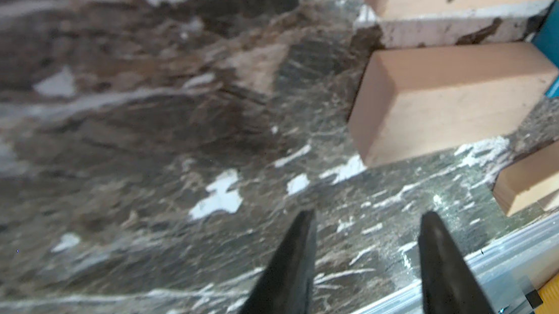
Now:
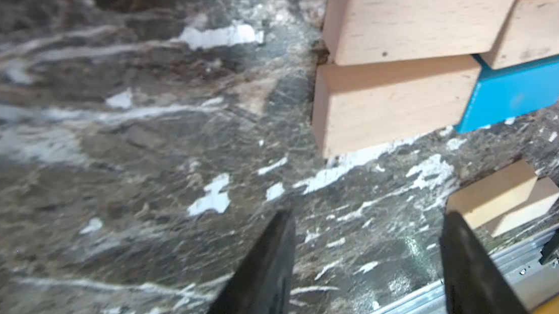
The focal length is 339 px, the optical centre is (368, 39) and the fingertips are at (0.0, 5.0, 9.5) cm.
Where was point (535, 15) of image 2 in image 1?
out of view
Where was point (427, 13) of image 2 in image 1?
out of view
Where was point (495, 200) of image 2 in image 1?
[556, 175]
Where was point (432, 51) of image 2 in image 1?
out of view
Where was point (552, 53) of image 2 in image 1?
out of view
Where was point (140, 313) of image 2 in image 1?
out of view
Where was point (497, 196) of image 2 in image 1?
[557, 171]
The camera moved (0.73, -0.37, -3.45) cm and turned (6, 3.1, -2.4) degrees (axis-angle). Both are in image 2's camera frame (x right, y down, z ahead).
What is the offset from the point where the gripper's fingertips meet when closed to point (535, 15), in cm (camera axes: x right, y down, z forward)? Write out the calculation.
Same point in image 1: out of view, so can't triangulate
Depth by eye ≈ 11.9 cm
Right of the camera = (x - centre x) · depth / focal length = (535 - 368) · 11.9 / 339 = 5.9 cm
Down from the camera = (y - centre y) · depth / focal length = (15 - 39) · 11.9 / 339 = -0.8 cm
From the fingertips = (right, down, depth) - fingertips = (5.9, -0.8, 11.9) - (0.0, 5.0, 9.5) = (5.9, -5.8, 2.4) cm
Between the fingers? no
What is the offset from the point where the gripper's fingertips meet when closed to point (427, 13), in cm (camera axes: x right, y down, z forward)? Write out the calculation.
Same point in image 1: out of view, so can't triangulate
Depth by eye ≈ 9.8 cm
Right of the camera = (x - centre x) · depth / focal length = (427 - 368) · 9.8 / 339 = 1.7 cm
Down from the camera = (y - centre y) · depth / focal length = (13 - 39) · 9.8 / 339 = -0.8 cm
From the fingertips = (right, down, depth) - fingertips = (1.7, -0.8, 9.8) - (0.0, 5.0, 9.5) = (1.7, -5.8, 0.3) cm
Between the fingers? no
